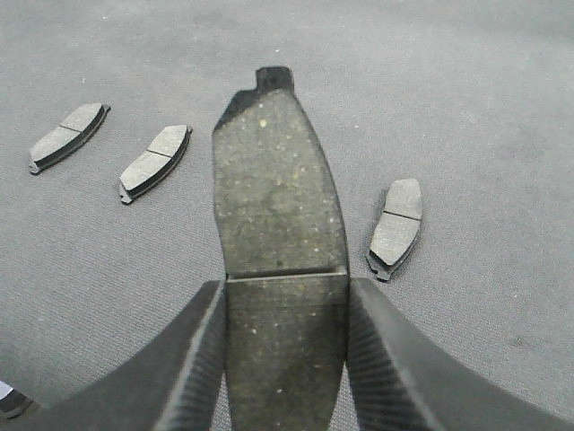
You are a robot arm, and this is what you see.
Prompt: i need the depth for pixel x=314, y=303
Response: around 10 centimeters

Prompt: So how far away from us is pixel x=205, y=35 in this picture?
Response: around 63 centimeters

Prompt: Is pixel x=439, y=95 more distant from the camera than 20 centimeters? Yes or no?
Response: yes

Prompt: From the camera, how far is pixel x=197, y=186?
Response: around 44 centimeters

